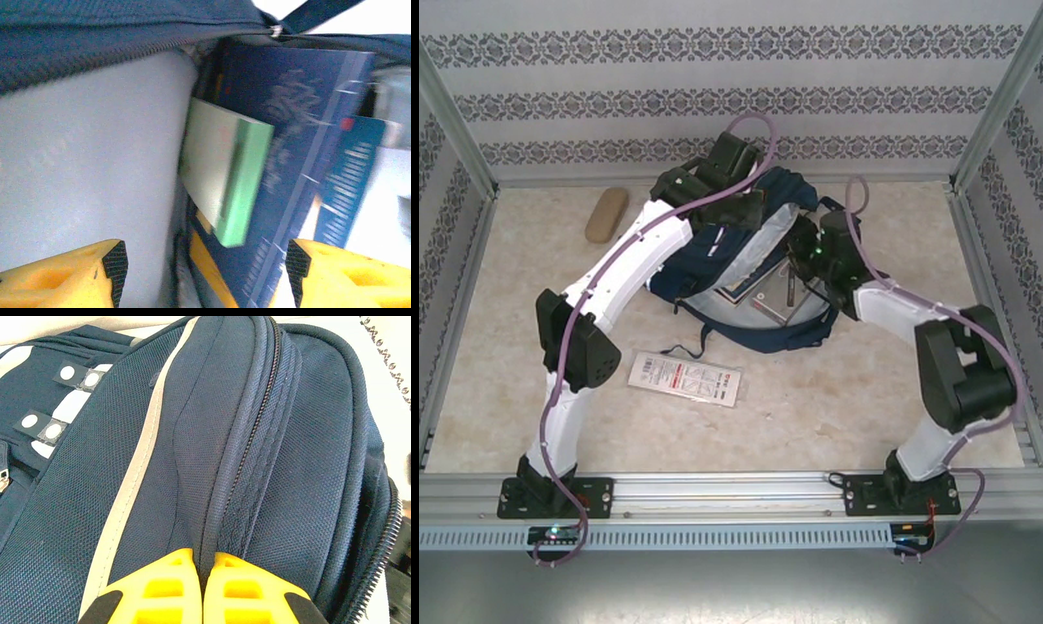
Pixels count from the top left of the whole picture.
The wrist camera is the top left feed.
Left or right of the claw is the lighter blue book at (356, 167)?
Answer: For the lighter blue book at (356, 167), it's right.
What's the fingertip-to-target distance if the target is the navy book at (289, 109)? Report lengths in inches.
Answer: It's 4.3 in.
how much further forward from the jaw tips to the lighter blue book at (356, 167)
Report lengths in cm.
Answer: 5.7 cm.
